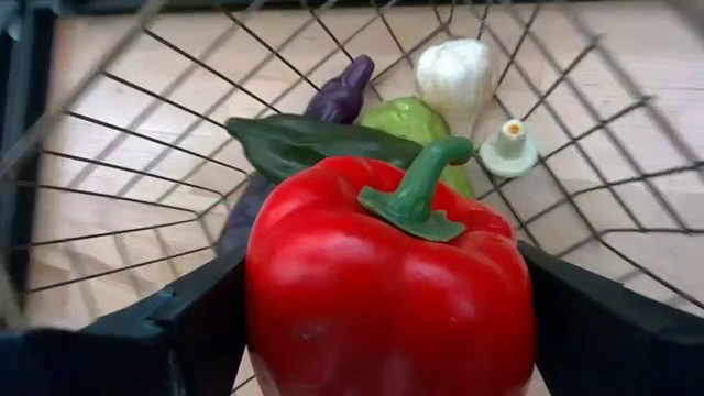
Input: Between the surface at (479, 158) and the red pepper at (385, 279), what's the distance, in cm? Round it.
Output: 17 cm
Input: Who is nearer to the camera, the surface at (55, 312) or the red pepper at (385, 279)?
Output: The red pepper at (385, 279)
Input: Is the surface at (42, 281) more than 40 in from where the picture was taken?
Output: No
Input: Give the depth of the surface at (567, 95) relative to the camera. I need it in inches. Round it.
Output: 8 in
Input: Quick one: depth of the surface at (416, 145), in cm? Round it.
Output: 18 cm
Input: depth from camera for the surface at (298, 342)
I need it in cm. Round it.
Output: 7 cm
